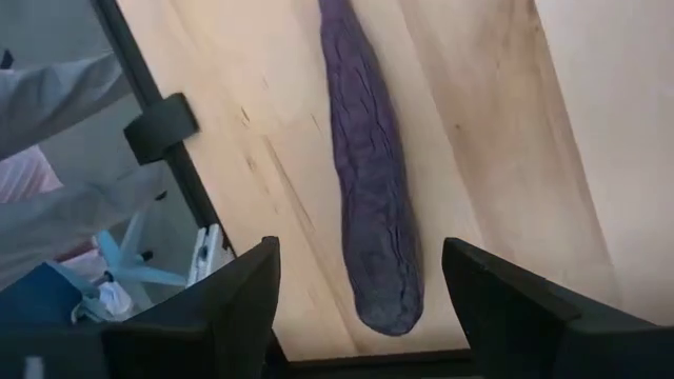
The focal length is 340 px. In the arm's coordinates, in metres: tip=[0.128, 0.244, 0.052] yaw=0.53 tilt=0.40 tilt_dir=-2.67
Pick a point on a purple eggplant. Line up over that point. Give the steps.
Purple eggplant: pixel (375, 200)
Spot straight below the gripper: (403, 197)
Offset right in the image ~ -0.011 m
Offset up in the image ~ -0.001 m
Image right, in the arm's axes = (cos(yaw), sin(yaw)) = (cos(0.53), sin(0.53)) = (0.863, 0.506)
Image up, in the arm's axes = (-sin(yaw), cos(yaw)) = (-0.506, 0.863)
Move = offset right * image right + offset up * image up = -0.011 * (0.863, 0.506) + (-0.001) * (-0.506, 0.863) = (-0.009, -0.006) m
Target = tip + move = (0.128, 0.244) + (-0.009, -0.006) = (0.119, 0.238) m
Length of the move = sqrt((-0.009)**2 + (-0.006)**2) = 0.011 m
Lined up to begin with (within 0.02 m)? 0.011 < 0.02, so yes
